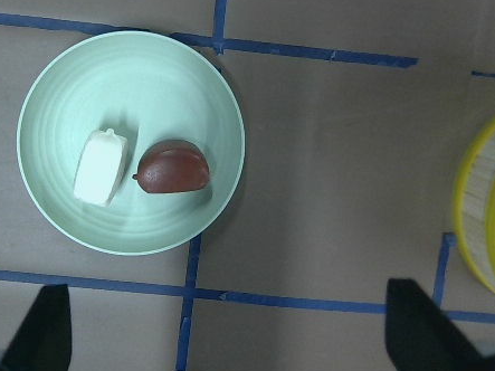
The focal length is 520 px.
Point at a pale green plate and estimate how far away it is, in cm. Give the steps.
Location: (140, 84)
Edge pixels: (17, 143), (244, 143)
Apparent size = 244 - 17 = 227 px
True size ≈ 20.0 cm
Distance = focal length * true size / apparent size = 520 * 20.0 / 227 = 45.8 cm
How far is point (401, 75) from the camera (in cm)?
48.4
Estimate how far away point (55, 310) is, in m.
0.133
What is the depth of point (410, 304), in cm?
13.3
